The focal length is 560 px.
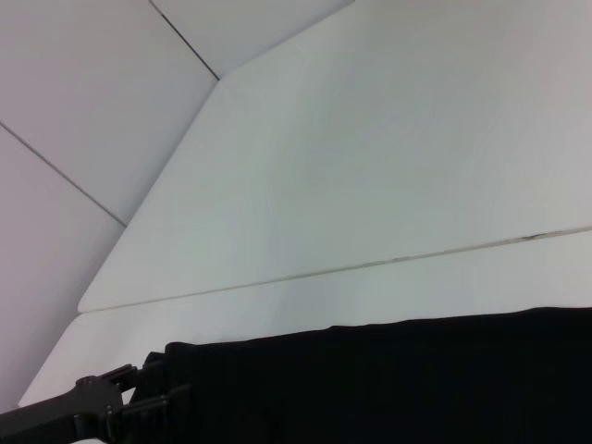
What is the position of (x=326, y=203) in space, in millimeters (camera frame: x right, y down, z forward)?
(27, -22, 614)

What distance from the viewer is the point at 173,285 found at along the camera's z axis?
71.6cm

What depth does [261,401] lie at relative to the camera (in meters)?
0.466

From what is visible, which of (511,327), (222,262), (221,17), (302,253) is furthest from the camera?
(221,17)

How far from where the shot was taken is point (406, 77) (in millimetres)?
690

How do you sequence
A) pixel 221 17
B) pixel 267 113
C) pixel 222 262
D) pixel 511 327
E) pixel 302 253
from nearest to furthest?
pixel 511 327
pixel 302 253
pixel 222 262
pixel 267 113
pixel 221 17

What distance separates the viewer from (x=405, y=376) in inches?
15.59

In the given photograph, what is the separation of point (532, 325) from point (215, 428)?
27.2cm

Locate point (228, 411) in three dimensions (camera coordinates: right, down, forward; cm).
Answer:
(-6.3, 16.0, 48.3)

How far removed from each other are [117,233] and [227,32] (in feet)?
1.450

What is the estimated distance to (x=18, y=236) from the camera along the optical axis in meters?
0.860

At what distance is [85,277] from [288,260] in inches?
18.96

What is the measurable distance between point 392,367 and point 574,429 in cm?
13.1

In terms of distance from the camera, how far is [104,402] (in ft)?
1.501

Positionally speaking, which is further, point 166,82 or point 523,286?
point 166,82

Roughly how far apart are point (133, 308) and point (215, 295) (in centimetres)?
16.8

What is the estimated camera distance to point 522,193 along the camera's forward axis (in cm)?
44.5

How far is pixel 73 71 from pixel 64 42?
0.163 ft

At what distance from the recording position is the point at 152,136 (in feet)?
3.444

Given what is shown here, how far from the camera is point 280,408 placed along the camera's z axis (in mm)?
448

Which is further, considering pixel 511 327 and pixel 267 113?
pixel 267 113

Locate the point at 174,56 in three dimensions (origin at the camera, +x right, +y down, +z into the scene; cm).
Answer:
(-24.9, -32.9, 110.8)

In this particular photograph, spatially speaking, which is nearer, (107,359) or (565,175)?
(565,175)
